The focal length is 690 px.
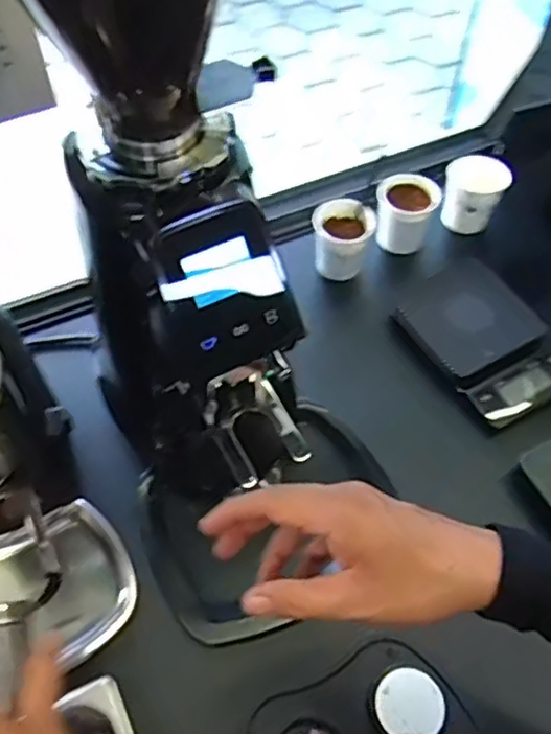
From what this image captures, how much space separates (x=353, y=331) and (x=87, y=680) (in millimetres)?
474

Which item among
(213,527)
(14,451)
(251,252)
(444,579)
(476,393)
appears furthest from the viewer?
(476,393)

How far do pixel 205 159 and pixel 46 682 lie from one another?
1.245ft

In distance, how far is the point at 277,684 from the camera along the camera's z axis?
59.6 cm

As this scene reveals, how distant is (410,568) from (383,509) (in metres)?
0.034

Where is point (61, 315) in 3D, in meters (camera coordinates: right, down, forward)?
(-0.238, -0.057, 0.765)

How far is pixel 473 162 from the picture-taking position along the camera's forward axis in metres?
0.843

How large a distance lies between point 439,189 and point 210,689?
1.998ft

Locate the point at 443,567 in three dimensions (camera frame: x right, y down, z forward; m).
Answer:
(0.089, 0.106, 0.365)

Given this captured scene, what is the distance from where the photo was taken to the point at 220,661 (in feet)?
1.992

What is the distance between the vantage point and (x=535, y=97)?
2.830ft

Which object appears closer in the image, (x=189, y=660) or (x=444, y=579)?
(x=444, y=579)

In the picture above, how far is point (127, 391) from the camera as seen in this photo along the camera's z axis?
66.5 cm

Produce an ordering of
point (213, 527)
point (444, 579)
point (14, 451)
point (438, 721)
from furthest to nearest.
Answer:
1. point (14, 451)
2. point (438, 721)
3. point (213, 527)
4. point (444, 579)

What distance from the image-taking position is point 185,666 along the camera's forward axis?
1.986ft

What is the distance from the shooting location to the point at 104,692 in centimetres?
59.9

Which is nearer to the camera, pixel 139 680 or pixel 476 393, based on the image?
pixel 139 680

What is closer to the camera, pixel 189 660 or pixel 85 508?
pixel 189 660

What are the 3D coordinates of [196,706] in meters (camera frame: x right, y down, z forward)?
(-0.068, 0.290, 0.588)

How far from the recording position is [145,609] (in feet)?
2.078

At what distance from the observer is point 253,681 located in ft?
1.962

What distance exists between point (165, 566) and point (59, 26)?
1.543 feet

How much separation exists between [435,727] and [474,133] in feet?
2.609
